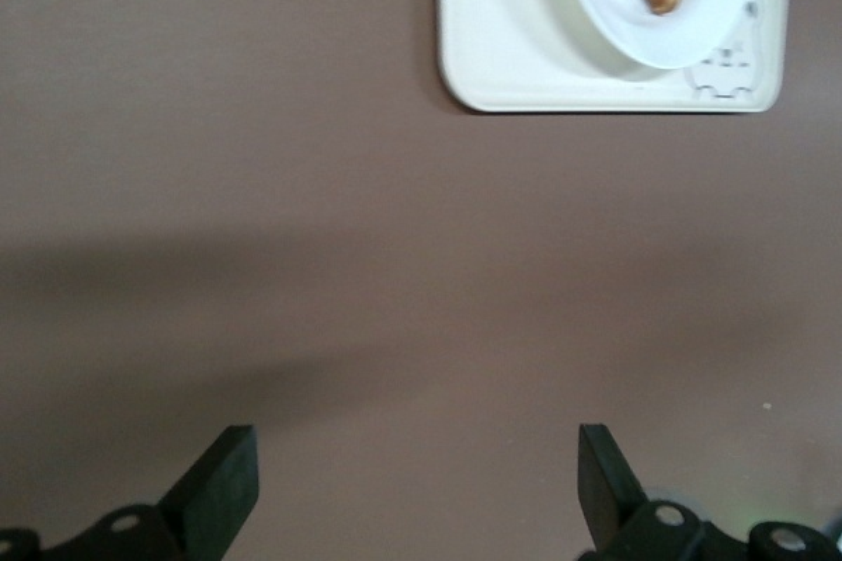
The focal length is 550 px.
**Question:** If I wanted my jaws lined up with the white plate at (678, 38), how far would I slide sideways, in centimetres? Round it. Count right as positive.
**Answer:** 19

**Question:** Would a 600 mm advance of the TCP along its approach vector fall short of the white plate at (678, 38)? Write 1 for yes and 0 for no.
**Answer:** 0

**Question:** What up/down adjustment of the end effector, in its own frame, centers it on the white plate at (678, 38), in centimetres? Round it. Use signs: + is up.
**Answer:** 19

